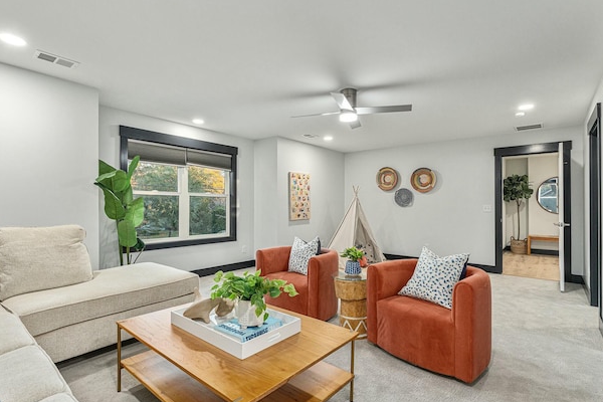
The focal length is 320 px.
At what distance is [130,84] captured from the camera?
3.27 meters

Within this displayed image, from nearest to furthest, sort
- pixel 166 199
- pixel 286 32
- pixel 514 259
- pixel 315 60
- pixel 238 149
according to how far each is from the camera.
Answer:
pixel 286 32, pixel 315 60, pixel 166 199, pixel 238 149, pixel 514 259

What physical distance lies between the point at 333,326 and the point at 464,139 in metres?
5.11

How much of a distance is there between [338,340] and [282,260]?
1.85m

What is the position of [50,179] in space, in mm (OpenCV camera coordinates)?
(-2401, -206, 3044)

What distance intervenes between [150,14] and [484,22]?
2212 millimetres

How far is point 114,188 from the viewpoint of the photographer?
3.48 m

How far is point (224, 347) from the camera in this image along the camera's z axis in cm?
168

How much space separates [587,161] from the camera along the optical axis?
13.9 feet

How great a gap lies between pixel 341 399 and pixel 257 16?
247 cm

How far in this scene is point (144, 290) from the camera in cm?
265

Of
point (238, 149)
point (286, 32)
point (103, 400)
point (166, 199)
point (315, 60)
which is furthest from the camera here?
point (238, 149)

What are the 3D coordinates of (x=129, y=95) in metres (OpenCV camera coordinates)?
(-1.93, -1.18, 3.59)

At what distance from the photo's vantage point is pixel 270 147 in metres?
5.68

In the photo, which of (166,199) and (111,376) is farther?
(166,199)

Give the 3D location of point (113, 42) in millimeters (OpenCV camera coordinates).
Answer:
(-1445, -1212, 2455)

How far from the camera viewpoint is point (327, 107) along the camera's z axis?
3.99 metres

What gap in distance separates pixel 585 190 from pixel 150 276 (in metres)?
5.50

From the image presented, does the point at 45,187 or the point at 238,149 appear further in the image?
the point at 238,149

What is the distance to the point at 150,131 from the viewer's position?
439 centimetres

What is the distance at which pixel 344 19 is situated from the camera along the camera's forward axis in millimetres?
2160

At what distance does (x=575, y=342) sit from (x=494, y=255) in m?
2.88

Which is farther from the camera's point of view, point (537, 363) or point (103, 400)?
point (537, 363)
